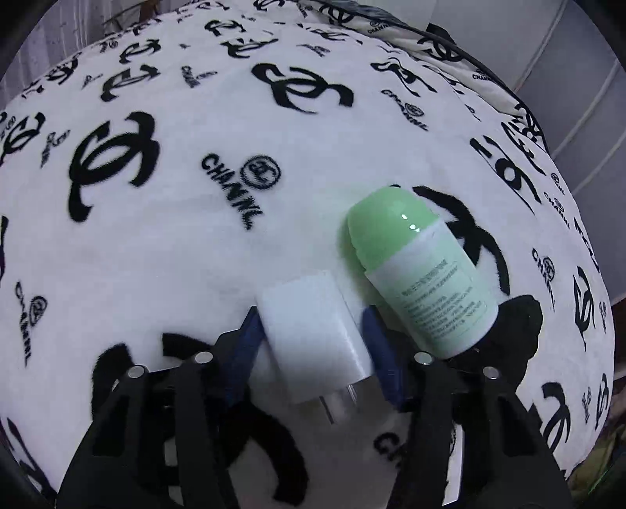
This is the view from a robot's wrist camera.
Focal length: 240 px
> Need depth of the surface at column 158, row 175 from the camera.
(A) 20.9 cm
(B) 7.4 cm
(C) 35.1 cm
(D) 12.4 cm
D
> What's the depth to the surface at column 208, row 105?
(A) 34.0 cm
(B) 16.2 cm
B
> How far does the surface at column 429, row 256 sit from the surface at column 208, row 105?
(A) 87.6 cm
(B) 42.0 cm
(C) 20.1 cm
C
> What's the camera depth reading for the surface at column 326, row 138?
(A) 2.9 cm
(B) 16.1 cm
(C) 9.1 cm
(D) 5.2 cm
B
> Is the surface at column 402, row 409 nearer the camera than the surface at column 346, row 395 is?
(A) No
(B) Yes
B
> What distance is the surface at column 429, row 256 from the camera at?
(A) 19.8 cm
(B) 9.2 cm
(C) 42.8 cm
B
